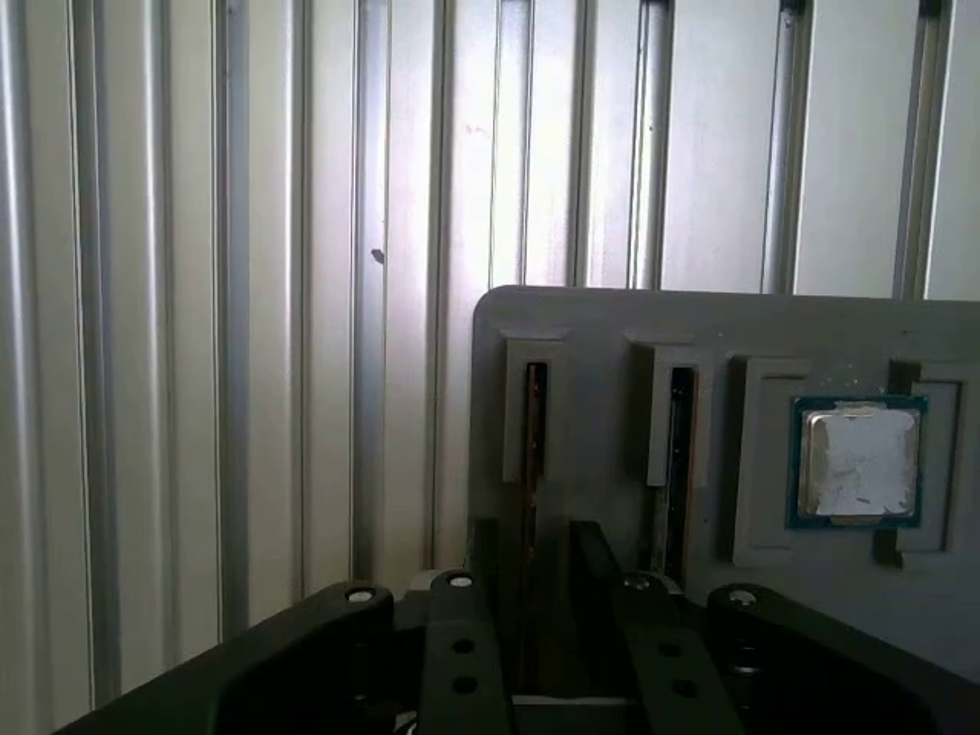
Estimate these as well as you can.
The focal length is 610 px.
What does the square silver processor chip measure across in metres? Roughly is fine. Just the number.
0.03
